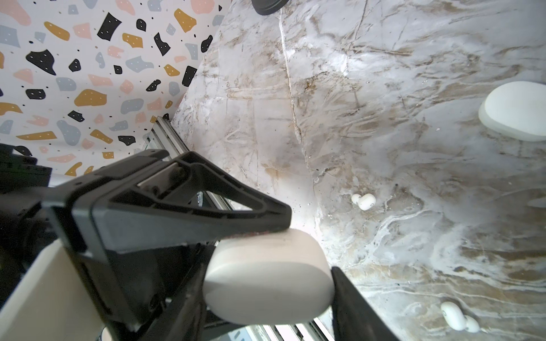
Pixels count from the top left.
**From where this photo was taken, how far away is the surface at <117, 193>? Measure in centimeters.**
approx. 8.6 cm

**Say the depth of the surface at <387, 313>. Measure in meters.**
approx. 0.218 m

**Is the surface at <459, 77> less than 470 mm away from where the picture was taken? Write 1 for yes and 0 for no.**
1

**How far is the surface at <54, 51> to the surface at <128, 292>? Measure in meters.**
approx. 0.552 m

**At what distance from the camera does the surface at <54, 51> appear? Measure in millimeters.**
approx. 391 mm

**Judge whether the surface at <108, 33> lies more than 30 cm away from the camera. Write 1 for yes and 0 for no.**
1

